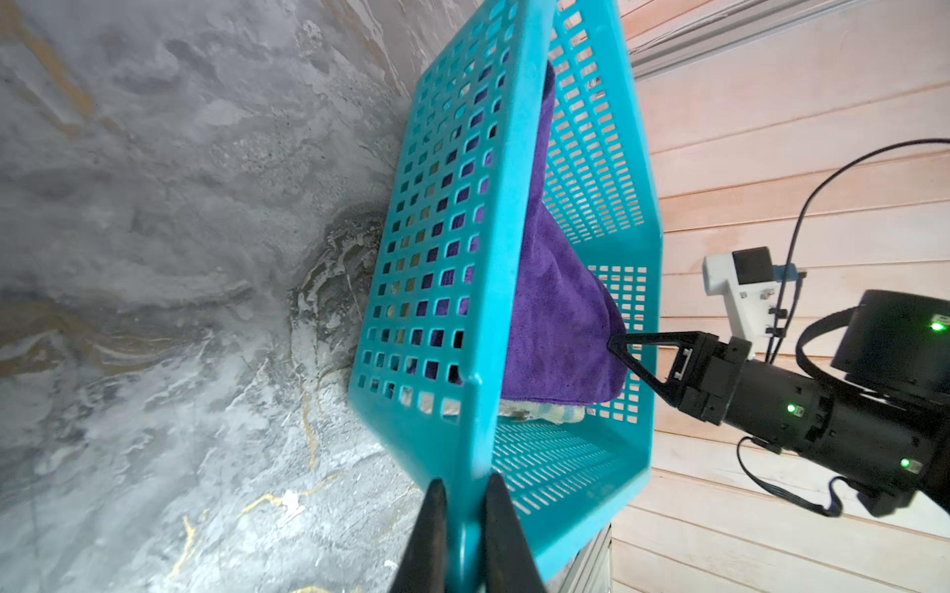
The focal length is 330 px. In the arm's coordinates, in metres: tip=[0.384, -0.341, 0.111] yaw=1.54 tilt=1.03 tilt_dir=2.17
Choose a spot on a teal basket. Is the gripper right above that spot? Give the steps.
Teal basket: pixel (498, 257)
Going straight down, the gripper lands at: (401, 476)
Error right in the picture ≈ 0.005 m
Error up in the picture ≈ 0.063 m
Picture right, in the arm's axes = (cos(yaw), sin(yaw)) = (cos(1.54), sin(1.54)) = (0.031, 1.000)
Picture up, in the arm's axes = (-sin(yaw), cos(yaw)) = (-1.000, 0.031)
Move = error right · picture right + error up · picture up = 0.005 · (0.031, 1.000) + 0.063 · (-1.000, 0.031) = (-0.063, 0.007) m
Goal = tip + move = (0.384, -0.341) + (-0.063, 0.007) = (0.321, -0.334) m
Length of the move = √((-0.063)² + 0.007²) = 0.063 m
Lined up (within 0.02 m)? 0.063 ≥ 0.02, so no
